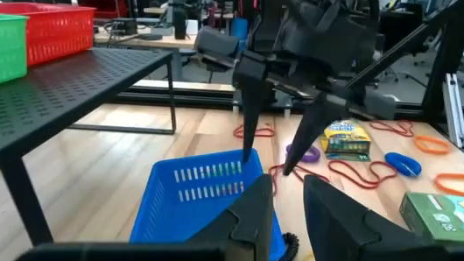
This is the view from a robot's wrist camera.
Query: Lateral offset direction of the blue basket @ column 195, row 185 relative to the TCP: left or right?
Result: left
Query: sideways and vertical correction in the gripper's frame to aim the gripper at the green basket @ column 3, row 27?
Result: 9.7 inches to the left; 2.5 inches up
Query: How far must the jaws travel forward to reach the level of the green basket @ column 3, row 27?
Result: 7.0 inches
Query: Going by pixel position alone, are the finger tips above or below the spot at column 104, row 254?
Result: above
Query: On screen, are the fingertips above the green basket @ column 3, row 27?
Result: no
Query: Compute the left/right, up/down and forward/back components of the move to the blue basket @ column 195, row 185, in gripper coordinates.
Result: 3.5 inches to the left; 4.2 inches down; 7.7 inches forward
